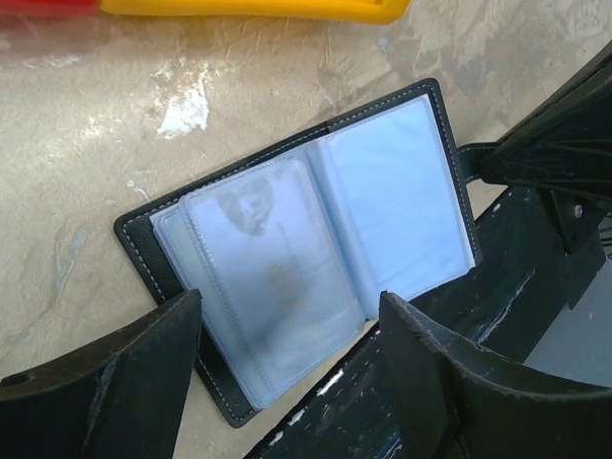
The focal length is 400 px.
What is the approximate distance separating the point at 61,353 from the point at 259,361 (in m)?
0.07

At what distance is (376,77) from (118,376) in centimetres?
17.9

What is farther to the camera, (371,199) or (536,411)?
(371,199)

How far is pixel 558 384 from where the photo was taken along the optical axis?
0.07 meters

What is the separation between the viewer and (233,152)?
16.8 cm

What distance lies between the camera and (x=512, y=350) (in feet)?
0.88

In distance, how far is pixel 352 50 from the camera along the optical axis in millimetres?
194

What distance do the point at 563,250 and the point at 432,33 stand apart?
7.62 inches

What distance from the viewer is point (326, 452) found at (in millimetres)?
199

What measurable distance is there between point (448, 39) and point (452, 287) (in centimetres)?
14.7

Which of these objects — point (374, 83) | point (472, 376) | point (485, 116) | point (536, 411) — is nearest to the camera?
point (536, 411)

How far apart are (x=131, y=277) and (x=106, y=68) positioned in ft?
0.25

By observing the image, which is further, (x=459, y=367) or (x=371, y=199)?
(x=371, y=199)

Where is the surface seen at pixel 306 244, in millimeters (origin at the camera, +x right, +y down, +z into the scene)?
(0, 7, 175)

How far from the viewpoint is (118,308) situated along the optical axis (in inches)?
5.85

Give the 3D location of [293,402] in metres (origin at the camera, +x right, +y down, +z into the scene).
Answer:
(-0.006, 0.085, 0.191)

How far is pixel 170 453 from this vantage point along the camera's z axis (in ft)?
0.38

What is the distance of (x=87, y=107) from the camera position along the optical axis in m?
0.14

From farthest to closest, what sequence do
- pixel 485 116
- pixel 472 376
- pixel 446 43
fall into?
1. pixel 485 116
2. pixel 446 43
3. pixel 472 376

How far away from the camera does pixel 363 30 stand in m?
0.20

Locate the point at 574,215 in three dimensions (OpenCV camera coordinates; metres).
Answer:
(0.201, -0.011, 0.291)

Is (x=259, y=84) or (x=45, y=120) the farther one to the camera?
(x=259, y=84)

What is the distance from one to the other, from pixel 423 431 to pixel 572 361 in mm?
293
